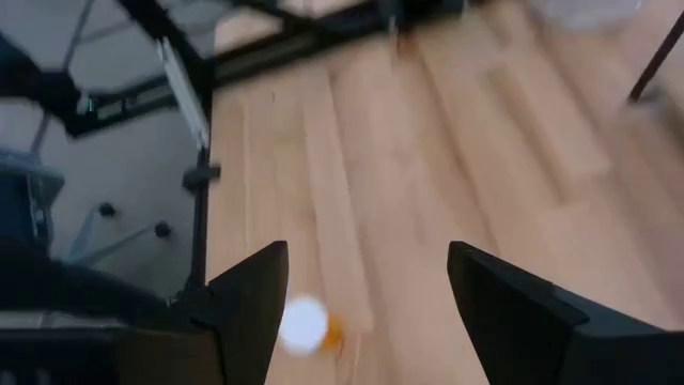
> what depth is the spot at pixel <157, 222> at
Approximately 154 cm.
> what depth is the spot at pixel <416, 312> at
Approximately 34 cm.
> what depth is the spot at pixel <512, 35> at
Approximately 46 cm.
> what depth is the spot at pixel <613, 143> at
Approximately 36 cm.
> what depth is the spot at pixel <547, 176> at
Approximately 37 cm.
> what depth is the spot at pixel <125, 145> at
Approximately 185 cm.
